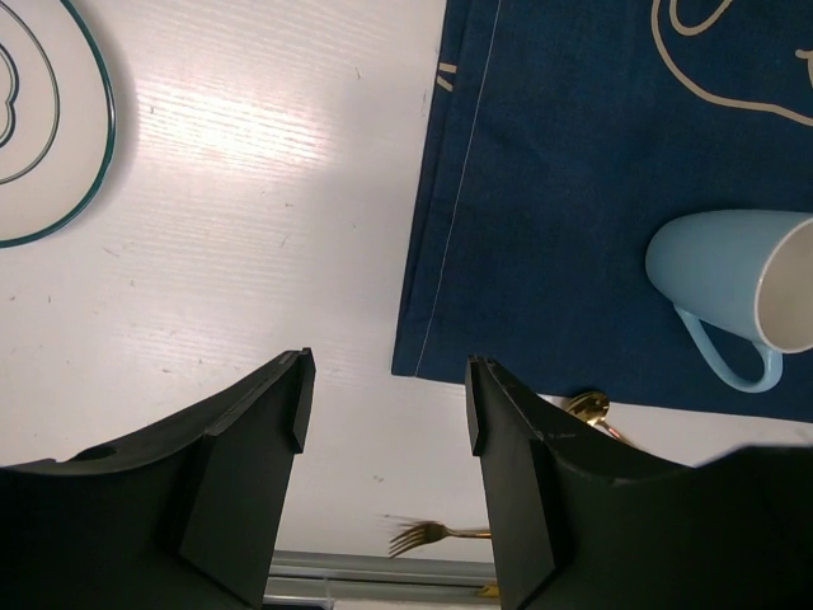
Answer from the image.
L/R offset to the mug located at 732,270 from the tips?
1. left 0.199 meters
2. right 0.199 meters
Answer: 2
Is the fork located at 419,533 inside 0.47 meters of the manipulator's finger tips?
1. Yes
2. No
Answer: 1
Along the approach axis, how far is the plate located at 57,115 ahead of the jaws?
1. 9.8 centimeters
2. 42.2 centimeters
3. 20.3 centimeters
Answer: 3
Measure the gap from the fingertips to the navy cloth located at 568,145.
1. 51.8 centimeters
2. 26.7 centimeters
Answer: 2
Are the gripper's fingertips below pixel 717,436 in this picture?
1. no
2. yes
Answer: 1
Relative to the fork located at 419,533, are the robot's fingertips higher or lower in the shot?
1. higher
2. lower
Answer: 1
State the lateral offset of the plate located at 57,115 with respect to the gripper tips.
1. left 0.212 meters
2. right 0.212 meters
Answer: 1
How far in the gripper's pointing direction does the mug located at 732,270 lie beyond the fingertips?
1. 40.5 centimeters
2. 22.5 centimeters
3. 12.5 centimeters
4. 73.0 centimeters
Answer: 3
